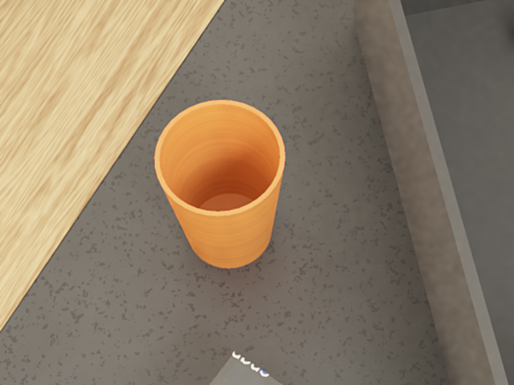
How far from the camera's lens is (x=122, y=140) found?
230.6cm

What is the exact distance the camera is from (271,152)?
1.145m

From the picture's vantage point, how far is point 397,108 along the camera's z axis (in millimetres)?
1149

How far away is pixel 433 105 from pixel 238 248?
7.46 inches

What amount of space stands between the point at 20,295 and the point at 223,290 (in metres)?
1.056

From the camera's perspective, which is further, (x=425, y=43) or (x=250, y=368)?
(x=425, y=43)

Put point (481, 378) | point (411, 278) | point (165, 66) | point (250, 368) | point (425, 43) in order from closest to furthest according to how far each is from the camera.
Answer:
point (481, 378) → point (250, 368) → point (411, 278) → point (425, 43) → point (165, 66)

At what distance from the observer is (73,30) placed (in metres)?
2.384

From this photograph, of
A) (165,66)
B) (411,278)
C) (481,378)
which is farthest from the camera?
(165,66)

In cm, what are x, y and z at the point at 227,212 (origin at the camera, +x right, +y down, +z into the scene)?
(-1.8, 1.3, 110.1)

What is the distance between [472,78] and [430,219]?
0.192 meters

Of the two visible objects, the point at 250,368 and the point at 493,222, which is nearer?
the point at 250,368

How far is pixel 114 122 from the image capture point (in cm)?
231.8

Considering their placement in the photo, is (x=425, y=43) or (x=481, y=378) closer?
(x=481, y=378)

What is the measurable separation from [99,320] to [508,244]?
0.931 ft

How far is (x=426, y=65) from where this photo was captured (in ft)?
4.149

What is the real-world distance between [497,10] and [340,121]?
146 mm

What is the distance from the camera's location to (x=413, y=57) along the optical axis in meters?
1.075

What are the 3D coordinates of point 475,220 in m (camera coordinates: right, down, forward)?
(0.150, 0.019, 1.209)

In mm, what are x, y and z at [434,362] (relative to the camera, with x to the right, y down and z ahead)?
(118, 113, 1168)

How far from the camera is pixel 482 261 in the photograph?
3.922ft

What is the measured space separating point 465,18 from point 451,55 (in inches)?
1.32

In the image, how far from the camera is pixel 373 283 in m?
1.195
